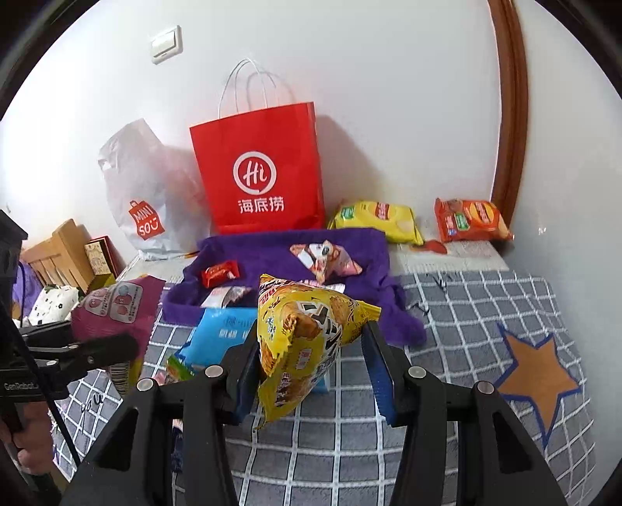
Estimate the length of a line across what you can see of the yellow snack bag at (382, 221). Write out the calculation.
True span ≈ 16.5 cm
Edges: (335, 215), (416, 226)
Span in the image = √((416 - 335)² + (226 - 215)²) = 82 px
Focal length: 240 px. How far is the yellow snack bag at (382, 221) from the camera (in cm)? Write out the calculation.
Depth = focal length · true span / span in the image = 240 · 16.5 / 82 = 48.3 cm
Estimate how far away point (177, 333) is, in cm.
31.6
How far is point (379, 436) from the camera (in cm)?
18.9
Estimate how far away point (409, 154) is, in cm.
46.7
